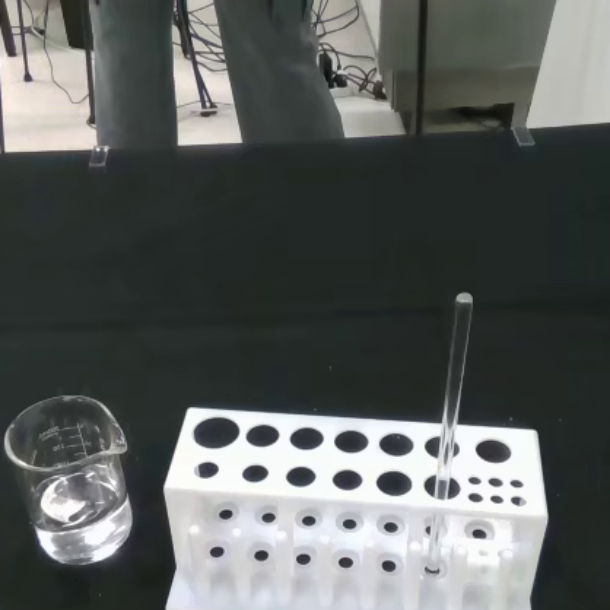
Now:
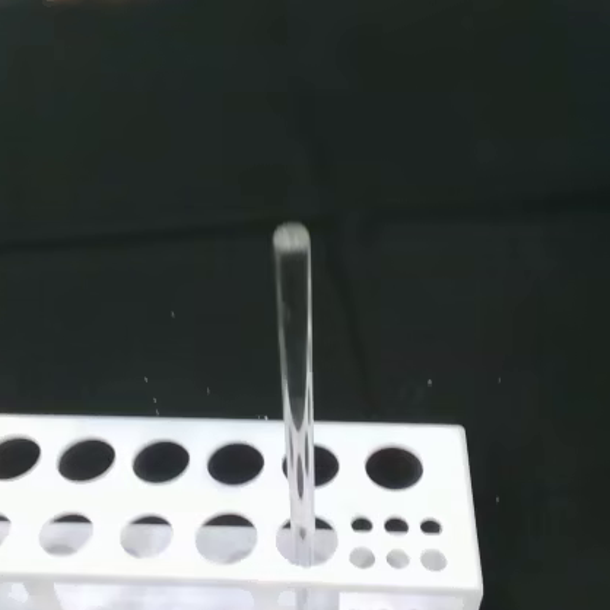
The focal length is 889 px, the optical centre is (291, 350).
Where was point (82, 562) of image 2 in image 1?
[313, 491]
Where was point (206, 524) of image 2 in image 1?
[382, 476]
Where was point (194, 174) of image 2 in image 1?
[339, 273]
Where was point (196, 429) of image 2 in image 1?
[370, 425]
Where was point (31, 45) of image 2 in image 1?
[215, 178]
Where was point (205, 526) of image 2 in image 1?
[381, 477]
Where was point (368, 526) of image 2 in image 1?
[478, 481]
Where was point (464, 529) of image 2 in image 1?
[537, 485]
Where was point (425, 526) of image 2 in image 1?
[513, 483]
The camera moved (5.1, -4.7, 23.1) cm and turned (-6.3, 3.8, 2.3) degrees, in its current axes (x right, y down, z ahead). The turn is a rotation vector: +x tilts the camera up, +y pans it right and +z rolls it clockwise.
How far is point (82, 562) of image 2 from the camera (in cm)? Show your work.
Same point in image 1: (313, 491)
Lens distortion: small
Without the rotation = (313, 491) rotated by (6.3, -3.8, -2.3) degrees = (258, 392)
Shift in x = 258 - 82 = 176 px
Pixels from centre = 258 - 291 = -33 px
Depth = (focal length × move right - pixels from centre × move ahead) / shift = (889 × 5.1 - (-33) × 23.1) / 176 = (4533.9 - (-762.3)) / 176 = 5296.2 / 176 = 30.1 cm
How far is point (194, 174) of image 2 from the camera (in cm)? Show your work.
Same point in image 1: (339, 273)
Lens distortion: small
Without the rotation = (339, 273) rotated by (6.3, -3.8, -2.3) degrees = (275, 173)
Shift in x = 275 - 194 = 81 px
Pixels from centre = 275 - 291 = -16 px
Depth = (focal length × move right - pixels from centre × move ahead) / shift = (889 × 5.1 - (-16) × 23.1) / 81 = (4533.9 - (-369.6)) / 81 = 4903.5 / 81 = 60.5 cm
